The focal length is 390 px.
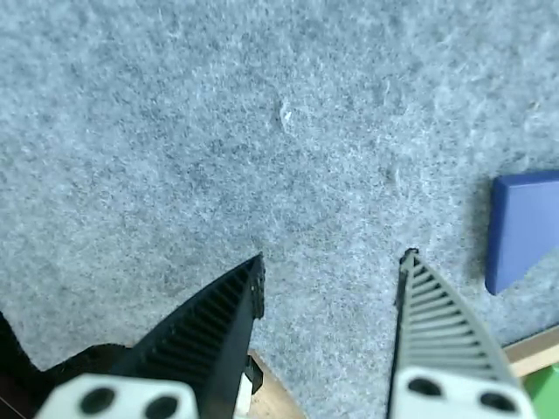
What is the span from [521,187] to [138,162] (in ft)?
0.43

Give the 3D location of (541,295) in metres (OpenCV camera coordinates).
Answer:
(0.108, 0.035, 0.163)

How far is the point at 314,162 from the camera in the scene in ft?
0.46

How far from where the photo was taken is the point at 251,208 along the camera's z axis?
0.488ft

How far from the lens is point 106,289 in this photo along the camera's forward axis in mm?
164

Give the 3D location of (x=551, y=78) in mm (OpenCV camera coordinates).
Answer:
(88, -43, 127)

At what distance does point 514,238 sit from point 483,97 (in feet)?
0.17

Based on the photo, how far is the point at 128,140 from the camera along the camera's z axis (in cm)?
13.9

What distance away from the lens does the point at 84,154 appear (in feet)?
0.47

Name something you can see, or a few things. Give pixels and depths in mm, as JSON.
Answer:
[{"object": "dark blue triangle", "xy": [524, 227], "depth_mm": 139}]

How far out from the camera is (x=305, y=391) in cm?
18.3

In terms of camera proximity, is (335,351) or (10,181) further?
(335,351)

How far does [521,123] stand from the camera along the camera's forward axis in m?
0.13

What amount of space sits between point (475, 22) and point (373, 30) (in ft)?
0.10

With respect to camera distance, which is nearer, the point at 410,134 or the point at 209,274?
the point at 410,134

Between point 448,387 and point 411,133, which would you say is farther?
point 411,133

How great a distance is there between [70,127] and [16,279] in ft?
0.24

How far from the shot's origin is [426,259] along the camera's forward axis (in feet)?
0.51
